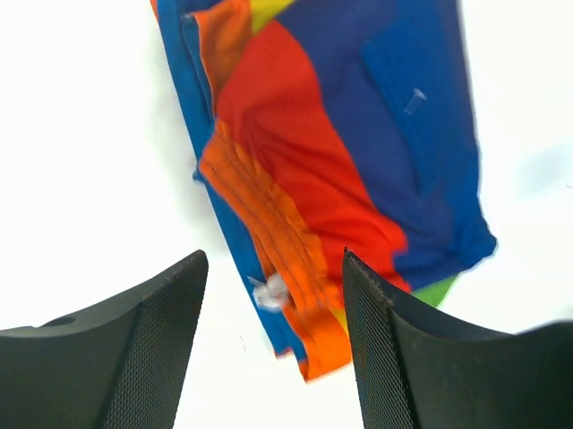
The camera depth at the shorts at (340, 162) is 0.252 m.
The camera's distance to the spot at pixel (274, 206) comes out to 0.240 m.
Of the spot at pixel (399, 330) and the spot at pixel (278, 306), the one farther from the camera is the spot at pixel (278, 306).
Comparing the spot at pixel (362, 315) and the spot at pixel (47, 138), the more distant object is the spot at pixel (47, 138).
